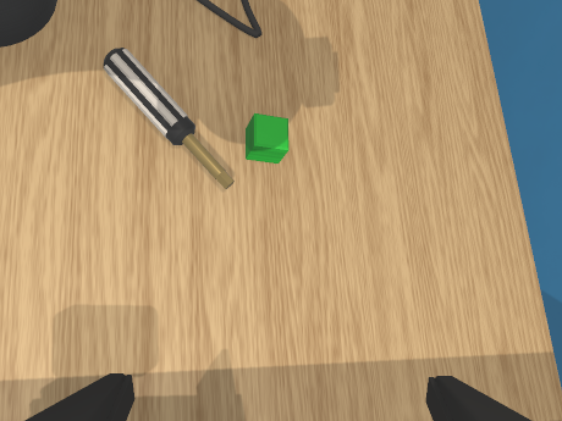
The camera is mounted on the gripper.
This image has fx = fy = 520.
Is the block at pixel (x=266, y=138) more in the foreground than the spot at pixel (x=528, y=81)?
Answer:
Yes.
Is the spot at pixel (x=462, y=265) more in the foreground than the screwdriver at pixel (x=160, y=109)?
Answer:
No.
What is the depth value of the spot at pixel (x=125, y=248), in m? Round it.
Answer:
0.33 m.
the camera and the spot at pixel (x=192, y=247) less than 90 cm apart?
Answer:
Yes.
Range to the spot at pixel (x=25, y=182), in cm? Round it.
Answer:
33 cm.
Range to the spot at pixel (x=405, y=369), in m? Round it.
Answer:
0.37 m.
